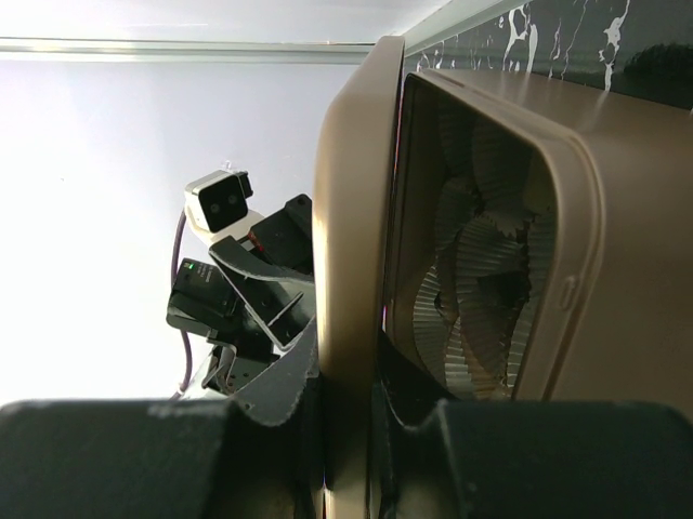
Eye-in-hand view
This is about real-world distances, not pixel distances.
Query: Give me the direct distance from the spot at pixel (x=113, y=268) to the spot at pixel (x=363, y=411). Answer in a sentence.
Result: Measured point to point, the spot at pixel (x=113, y=268) and the spot at pixel (x=363, y=411) are 89.8 cm apart.
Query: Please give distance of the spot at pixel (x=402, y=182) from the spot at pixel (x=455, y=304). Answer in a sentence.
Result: A straight line from the spot at pixel (x=402, y=182) to the spot at pixel (x=455, y=304) would be 8.1 cm long.
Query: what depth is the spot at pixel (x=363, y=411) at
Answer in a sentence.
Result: Along the camera's viewing axis, the spot at pixel (x=363, y=411) is 9.5 cm out.
